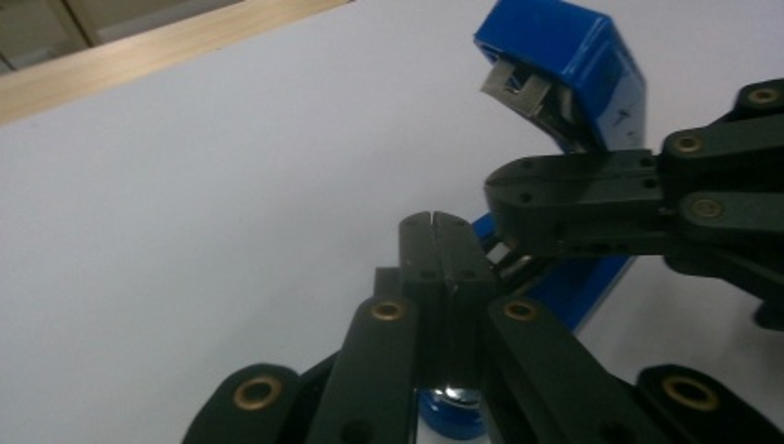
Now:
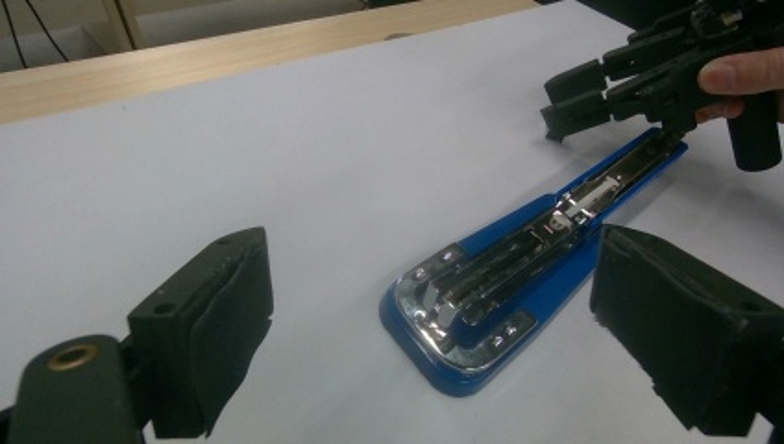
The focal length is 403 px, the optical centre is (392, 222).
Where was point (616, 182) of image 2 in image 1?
moved
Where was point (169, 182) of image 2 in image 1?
[93, 206]
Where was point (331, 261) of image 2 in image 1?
[297, 276]
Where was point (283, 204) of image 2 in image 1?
[234, 213]
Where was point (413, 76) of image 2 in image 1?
[379, 39]
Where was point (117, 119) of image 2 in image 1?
[29, 139]
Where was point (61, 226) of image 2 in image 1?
out of view
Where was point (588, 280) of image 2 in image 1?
hidden
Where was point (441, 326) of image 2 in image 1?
hidden
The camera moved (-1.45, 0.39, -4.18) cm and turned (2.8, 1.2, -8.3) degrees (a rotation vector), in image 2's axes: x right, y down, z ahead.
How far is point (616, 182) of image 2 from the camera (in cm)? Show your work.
Same point in image 1: it moved, so can't triangulate
Depth: about 21.9 cm
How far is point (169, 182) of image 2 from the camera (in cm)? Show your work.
Same point in image 1: (93, 206)
Lens distortion: small
Corrected for the turn = (93, 206) rotated by (-2.8, -1.2, 8.3) degrees = (85, 181)
Disparity in x = 85 - 169 = -84 px
Pixels from centre = 85 - 392 = -307 px
Depth = (focal length * move right - pixels from centre * move ahead) / disparity = (403 * (-1.45) - (-307) * (-4.18)) / (-84) = (-584.35 - 1283.26) / (-84) = -1867.61 / (-84) = 22.2 cm
